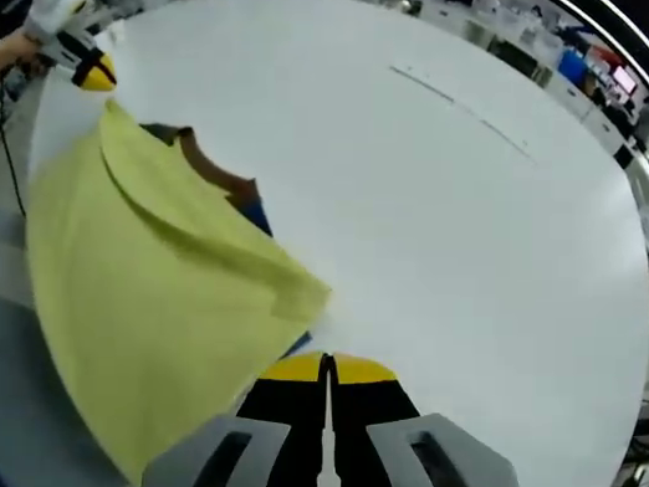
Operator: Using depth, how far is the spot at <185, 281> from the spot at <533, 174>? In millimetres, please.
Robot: approximately 421 mm
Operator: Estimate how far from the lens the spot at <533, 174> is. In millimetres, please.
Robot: approximately 272 mm
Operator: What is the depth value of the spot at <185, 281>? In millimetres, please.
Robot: approximately 166 mm
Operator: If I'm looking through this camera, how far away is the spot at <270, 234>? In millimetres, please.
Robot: approximately 190 mm
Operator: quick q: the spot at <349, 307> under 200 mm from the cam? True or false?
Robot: true
